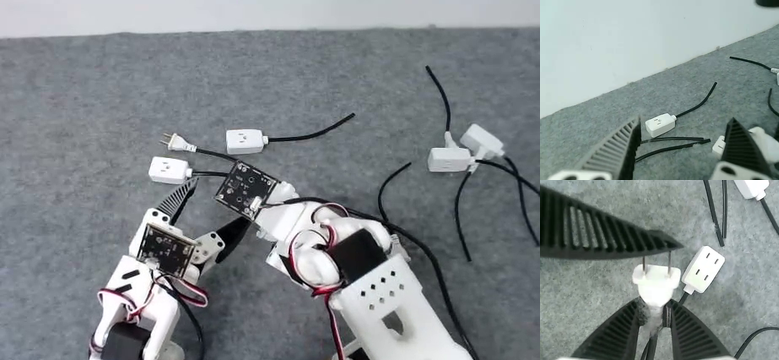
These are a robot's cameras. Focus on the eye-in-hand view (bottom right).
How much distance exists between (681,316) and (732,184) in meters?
0.201

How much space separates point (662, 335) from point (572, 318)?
10.2 cm

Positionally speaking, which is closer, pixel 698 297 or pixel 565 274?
pixel 565 274

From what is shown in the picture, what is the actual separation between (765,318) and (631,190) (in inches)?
9.23

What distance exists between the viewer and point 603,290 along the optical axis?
0.214m

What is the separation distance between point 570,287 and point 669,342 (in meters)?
0.127

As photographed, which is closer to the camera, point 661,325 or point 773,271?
point 661,325

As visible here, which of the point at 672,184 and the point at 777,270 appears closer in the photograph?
the point at 672,184

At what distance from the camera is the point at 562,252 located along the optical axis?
0.066m

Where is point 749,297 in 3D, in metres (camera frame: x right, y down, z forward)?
(0.118, 0.036, 0.246)

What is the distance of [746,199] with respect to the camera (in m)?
0.237

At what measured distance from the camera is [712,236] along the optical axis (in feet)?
0.765

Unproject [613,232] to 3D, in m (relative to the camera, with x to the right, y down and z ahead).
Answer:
(-0.018, -0.014, 0.074)

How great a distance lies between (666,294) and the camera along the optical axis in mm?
106

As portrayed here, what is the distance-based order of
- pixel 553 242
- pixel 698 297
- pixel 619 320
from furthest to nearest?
1. pixel 698 297
2. pixel 619 320
3. pixel 553 242

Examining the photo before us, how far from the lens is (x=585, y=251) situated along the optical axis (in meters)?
0.068

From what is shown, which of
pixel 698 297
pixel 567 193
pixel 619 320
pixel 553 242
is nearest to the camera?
pixel 553 242

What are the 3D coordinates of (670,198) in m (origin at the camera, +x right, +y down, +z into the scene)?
(0.013, -0.083, 0.223)

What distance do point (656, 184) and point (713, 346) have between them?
0.190 m

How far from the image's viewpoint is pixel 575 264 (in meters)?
0.209

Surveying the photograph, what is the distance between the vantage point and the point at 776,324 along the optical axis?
0.254 m

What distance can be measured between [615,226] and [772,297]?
0.252 metres

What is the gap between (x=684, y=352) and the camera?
0.085 metres
